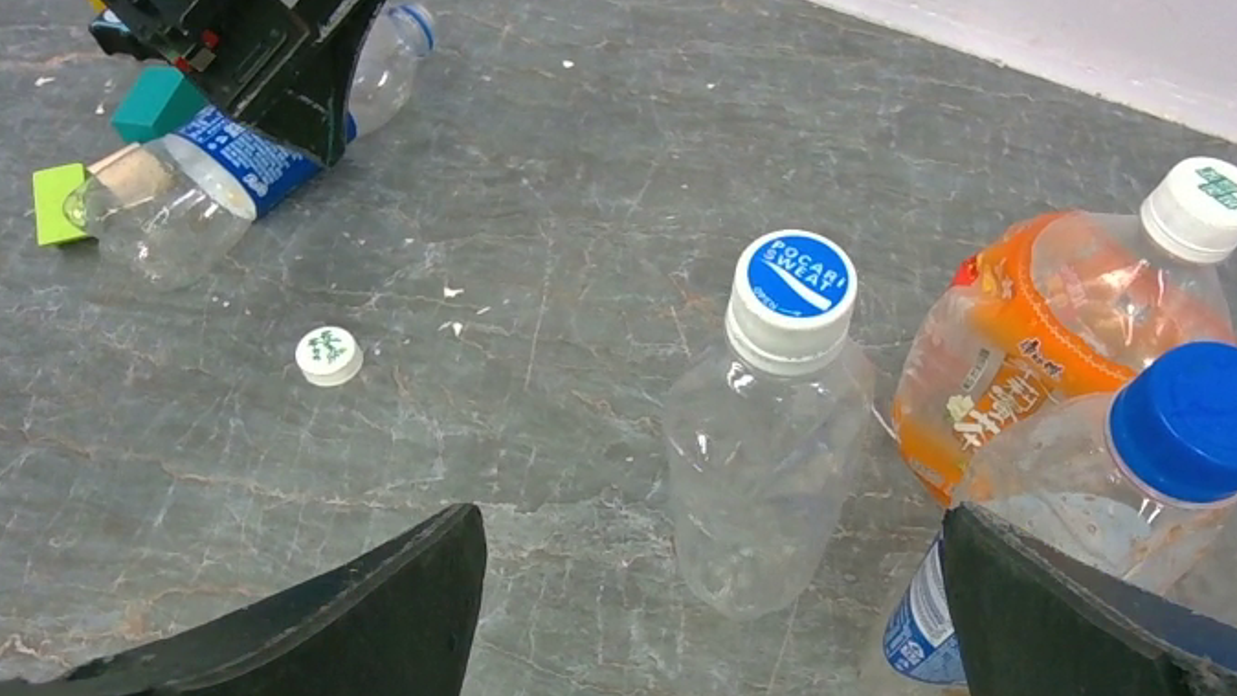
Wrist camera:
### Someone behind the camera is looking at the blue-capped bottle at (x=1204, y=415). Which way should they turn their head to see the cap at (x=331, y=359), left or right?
left

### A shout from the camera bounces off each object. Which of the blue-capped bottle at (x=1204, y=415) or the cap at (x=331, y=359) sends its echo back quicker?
the blue-capped bottle

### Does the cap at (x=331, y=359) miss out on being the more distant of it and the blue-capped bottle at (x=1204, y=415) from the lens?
no

